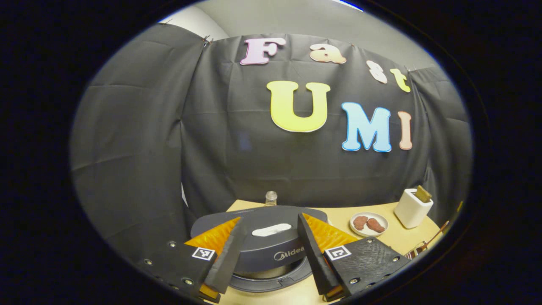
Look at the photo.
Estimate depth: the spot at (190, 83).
679 mm

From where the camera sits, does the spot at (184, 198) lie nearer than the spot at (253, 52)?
no

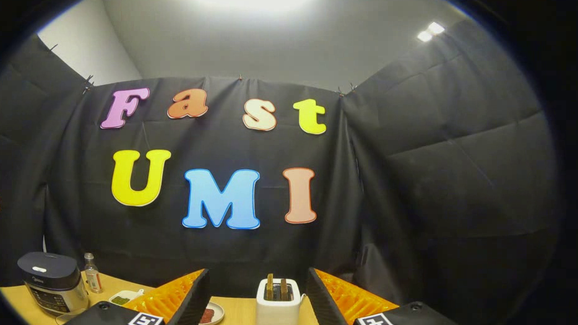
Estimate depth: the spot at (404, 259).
673 mm

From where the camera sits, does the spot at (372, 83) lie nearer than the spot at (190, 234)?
no

